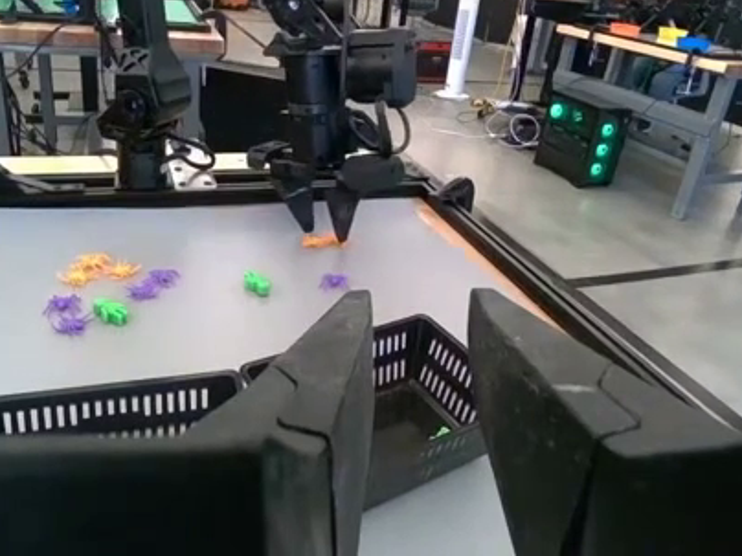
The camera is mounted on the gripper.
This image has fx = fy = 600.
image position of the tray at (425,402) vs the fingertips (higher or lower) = lower
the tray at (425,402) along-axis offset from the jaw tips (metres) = 0.279
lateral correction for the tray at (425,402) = right
